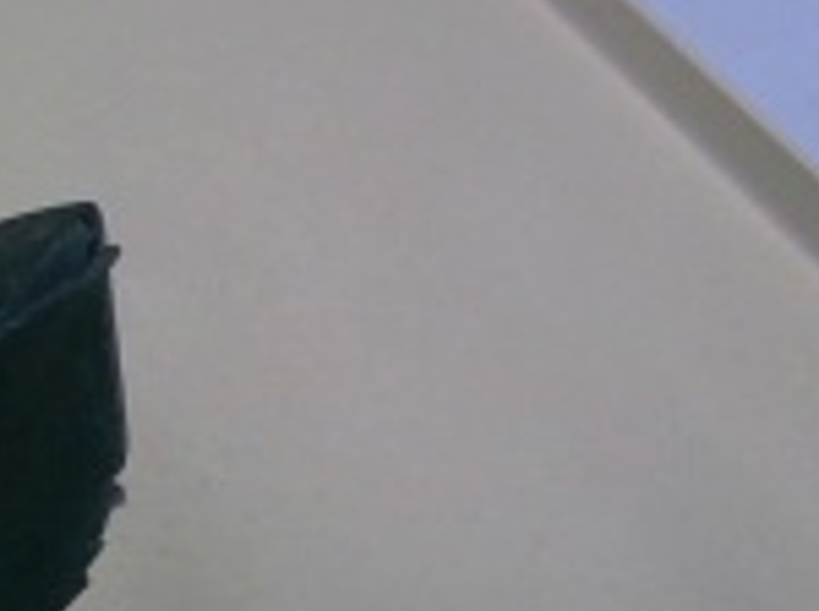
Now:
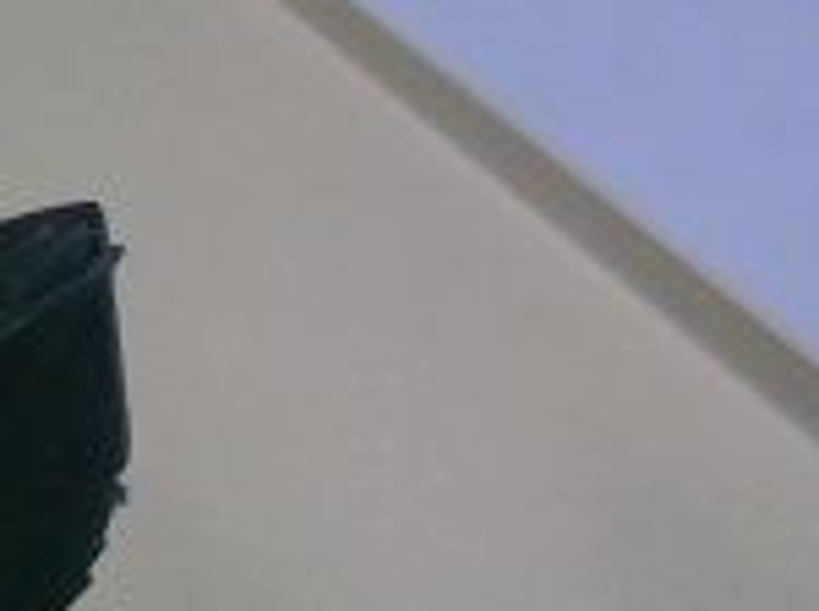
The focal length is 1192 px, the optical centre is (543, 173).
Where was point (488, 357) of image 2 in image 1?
[633, 284]
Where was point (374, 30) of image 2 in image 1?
out of view
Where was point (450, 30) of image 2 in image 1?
out of view
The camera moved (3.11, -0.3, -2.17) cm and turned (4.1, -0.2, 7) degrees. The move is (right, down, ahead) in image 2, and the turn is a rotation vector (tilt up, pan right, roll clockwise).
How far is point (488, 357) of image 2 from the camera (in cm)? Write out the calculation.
In image 1: (633, 284)
Lens distortion: small
Corrected for the turn = (633, 284) rotated by (-4.1, 0.2, -7) degrees = (656, 358)
Shift in x = 656 - 488 = 168 px
Pixels from centre = 656 - 543 = 113 px
Depth = (focal length * move right - pixels from centre * move ahead) / shift = (1192 * 3.11 - 113 * (-2.17)) / 168 = (3707.12 - (-245.21)) / 168 = 3952.33 / 168 = 23.5 cm
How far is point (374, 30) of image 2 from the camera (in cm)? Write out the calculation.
In image 1: out of view, so can't triangulate
Estimated depth: about 30.6 cm
